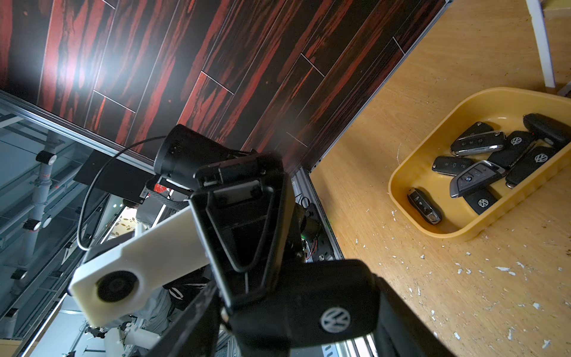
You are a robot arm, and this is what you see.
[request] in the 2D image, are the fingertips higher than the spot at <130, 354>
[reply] Yes.
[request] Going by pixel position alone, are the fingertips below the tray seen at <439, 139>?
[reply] Yes.
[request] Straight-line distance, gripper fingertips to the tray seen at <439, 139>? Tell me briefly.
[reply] The Euclidean distance from the gripper fingertips to the tray seen at <439, 139> is 44.1 cm.
